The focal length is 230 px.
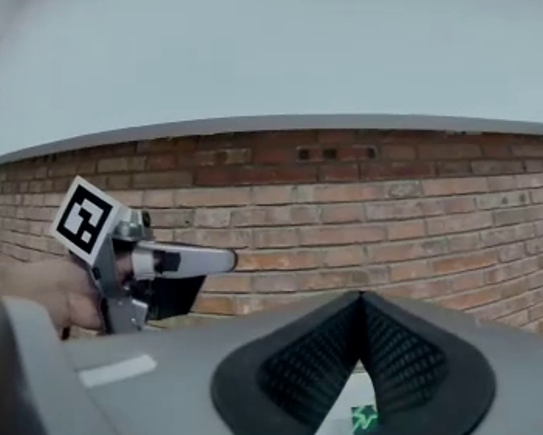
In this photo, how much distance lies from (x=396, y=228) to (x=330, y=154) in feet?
0.933

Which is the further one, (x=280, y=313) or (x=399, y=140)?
(x=399, y=140)

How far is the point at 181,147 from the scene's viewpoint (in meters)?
0.742

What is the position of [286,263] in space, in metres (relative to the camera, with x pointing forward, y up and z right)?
(0.644, -0.125, 0.038)

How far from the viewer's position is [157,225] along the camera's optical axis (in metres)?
0.744

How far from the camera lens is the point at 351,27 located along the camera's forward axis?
0.499m

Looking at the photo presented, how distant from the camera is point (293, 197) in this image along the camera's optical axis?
65.0cm

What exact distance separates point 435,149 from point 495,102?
232 millimetres

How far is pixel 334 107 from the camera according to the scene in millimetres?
498

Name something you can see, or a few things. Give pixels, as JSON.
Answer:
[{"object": "star", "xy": [364, 420]}]

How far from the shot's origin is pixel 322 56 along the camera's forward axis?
514 millimetres

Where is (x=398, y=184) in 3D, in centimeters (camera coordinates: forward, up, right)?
(58.1, 8.6, 34.8)

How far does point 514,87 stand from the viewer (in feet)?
1.199

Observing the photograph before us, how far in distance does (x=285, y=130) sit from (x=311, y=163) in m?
0.128

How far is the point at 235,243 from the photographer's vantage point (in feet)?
2.231

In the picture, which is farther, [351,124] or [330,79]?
[351,124]

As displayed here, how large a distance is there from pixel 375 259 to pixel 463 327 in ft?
1.881
